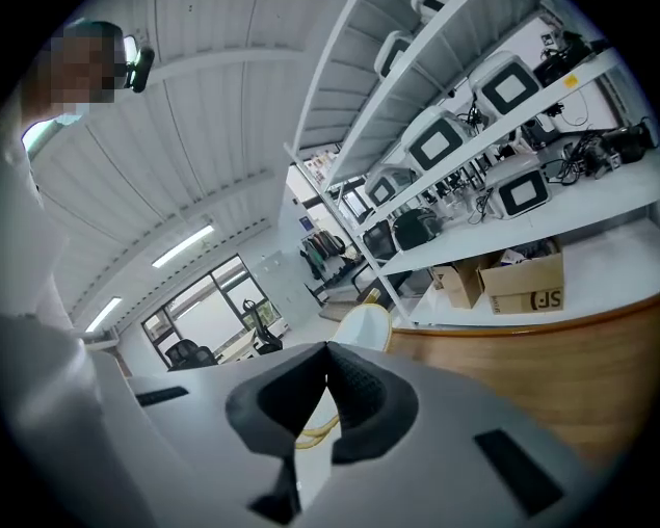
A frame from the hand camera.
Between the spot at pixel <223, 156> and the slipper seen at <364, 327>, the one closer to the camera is the slipper seen at <364, 327>.
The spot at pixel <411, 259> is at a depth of 101 centimetres.
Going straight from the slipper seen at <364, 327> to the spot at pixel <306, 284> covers 403 centimetres.
